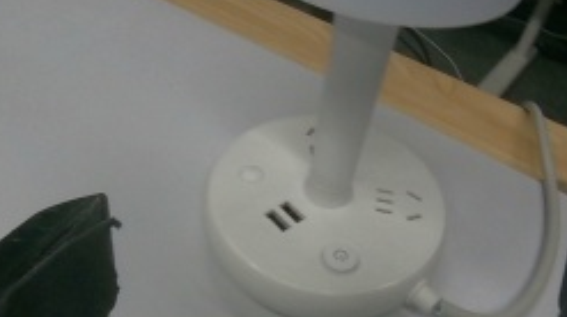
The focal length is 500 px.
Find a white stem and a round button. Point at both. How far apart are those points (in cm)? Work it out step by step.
White stem: pixel (363, 44), depth: about 17.1 cm
Round button: pixel (338, 253), depth: about 21.6 cm
Offset across the image: about 7.8 cm
Depth offset = 21.6 - 17.1 = 4.5 cm
Straight-line distance = sqrt(offset across the image^2 + depth offset^2) = sqrt(7.8^2 + 4.5^2) = 9.0 cm
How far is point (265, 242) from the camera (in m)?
0.219
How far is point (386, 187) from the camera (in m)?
0.246
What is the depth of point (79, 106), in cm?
31.1
